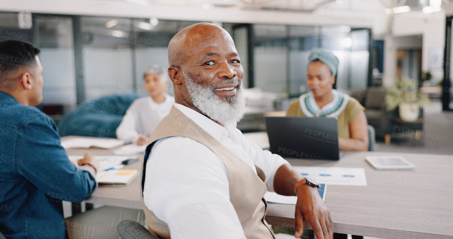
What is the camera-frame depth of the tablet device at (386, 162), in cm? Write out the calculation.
Edges: (369, 163), (411, 163)
Physical size across the line of sight ≈ 23.9 cm
Size in pixels = 411 − 369 = 42 px
Focal length ≈ 310 px
Distance = focal length × physical size / size in pixels = 310 × 23.9 / 42 = 176.4 cm
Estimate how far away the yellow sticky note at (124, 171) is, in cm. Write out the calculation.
Edges: (117, 171), (137, 171)
Physical size across the line of sight ≈ 11.0 cm
Size in pixels = 137 − 117 = 20 px
Distance = focal length × physical size / size in pixels = 310 × 11.0 / 20 = 170.5 cm
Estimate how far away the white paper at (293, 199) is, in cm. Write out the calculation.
Edges: (264, 198), (326, 189)
Physical size across the line of sight ≈ 27.0 cm
Size in pixels = √((326 − 264)² + (198 − 189)²) = 63 px
Distance = focal length × physical size / size in pixels = 310 × 27.0 / 63 = 132.9 cm
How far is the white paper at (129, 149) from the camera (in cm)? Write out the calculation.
Edges: (113, 149), (145, 148)
Physical size across the line of sight ≈ 23.4 cm
Size in pixels = √((145 − 113)² + (149 − 148)²) = 32 px
Distance = focal length × physical size / size in pixels = 310 × 23.4 / 32 = 226.7 cm
